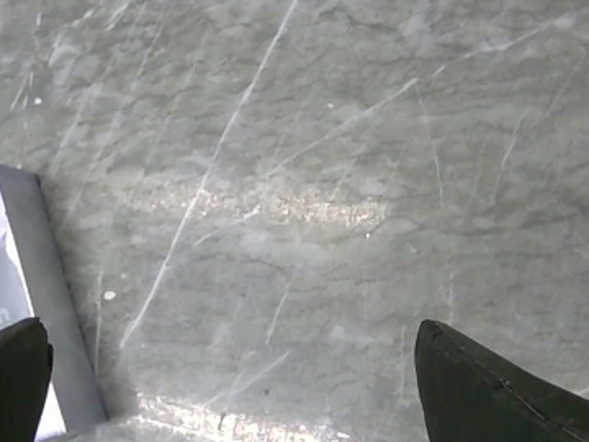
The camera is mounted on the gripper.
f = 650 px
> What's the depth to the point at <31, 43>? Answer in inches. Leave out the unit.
16.9
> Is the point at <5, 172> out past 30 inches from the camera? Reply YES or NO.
NO
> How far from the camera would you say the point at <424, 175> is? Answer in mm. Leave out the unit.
331
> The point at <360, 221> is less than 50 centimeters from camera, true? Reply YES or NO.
YES
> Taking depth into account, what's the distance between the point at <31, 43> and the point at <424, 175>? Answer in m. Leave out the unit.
0.279
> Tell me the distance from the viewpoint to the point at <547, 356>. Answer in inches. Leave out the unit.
11.9
